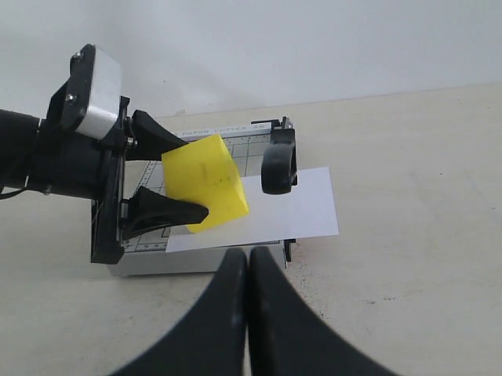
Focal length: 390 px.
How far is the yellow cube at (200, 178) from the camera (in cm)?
37.6
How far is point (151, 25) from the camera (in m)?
0.60
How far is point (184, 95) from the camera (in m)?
0.67
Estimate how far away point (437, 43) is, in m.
0.58
